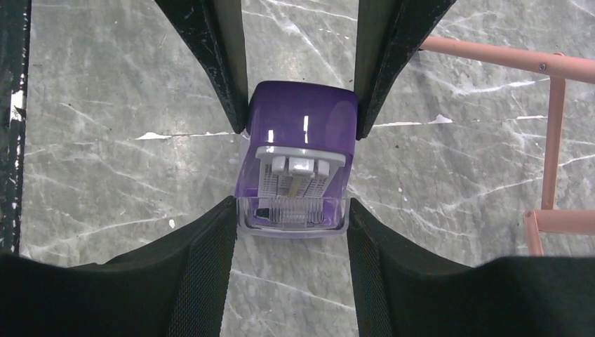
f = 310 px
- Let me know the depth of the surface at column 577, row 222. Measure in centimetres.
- 23.7 centimetres
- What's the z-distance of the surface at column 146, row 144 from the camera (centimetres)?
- 29.6 centimetres
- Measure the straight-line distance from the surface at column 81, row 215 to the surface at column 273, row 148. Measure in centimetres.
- 26.6 centimetres
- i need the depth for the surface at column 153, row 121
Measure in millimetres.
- 300 millimetres
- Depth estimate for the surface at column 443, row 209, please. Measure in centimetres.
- 31.4 centimetres
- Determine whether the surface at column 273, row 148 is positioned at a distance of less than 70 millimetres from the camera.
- no
